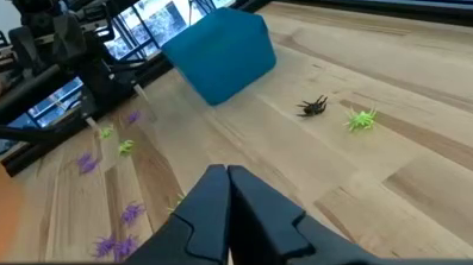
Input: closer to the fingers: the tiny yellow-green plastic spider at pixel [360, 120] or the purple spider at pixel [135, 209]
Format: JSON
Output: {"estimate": "tiny yellow-green plastic spider"}
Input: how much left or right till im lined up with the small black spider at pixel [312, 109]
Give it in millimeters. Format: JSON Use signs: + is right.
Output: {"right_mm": 108}
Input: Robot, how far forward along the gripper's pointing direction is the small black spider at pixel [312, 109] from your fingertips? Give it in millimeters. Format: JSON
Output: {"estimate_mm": 275}
